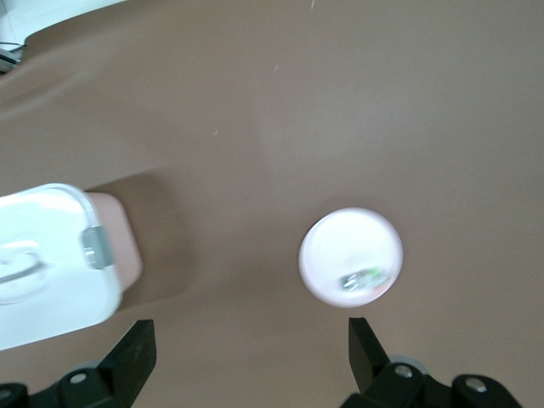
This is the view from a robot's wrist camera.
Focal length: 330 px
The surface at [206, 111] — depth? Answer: 626 mm
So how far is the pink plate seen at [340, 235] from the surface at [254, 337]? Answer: 273 mm
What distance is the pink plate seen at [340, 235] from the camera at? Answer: 625 mm
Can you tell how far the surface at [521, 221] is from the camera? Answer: 599 mm
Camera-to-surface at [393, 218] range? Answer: 619 mm
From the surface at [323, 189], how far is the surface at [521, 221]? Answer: 368 mm
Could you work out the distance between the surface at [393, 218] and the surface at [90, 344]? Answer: 680 mm
